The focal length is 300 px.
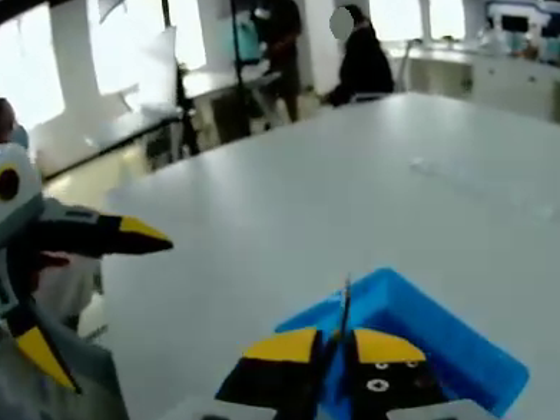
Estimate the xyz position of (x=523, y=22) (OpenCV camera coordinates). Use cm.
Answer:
(388.5, -306.4, 303.2)

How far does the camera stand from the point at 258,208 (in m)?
0.504

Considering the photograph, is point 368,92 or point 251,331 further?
point 368,92

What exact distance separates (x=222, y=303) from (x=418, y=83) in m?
3.428

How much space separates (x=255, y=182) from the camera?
1.940 feet

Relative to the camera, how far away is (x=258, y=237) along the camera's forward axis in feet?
1.434

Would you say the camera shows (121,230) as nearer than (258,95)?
Yes

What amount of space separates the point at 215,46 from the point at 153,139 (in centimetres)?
230.9

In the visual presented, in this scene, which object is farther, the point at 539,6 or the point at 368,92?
the point at 539,6

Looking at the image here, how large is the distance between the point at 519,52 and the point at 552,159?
16.630ft

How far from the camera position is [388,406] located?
5.7cm

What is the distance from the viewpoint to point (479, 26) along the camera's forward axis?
416.4 centimetres

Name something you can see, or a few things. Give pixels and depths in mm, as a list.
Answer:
- container [460,356]: 197 mm

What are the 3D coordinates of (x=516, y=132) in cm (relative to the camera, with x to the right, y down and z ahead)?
(62.9, -20.0, 61.4)

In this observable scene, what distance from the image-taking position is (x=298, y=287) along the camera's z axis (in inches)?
13.47

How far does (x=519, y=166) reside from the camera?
468mm

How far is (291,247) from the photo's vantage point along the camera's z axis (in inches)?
16.02

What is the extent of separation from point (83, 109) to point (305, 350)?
4391 millimetres
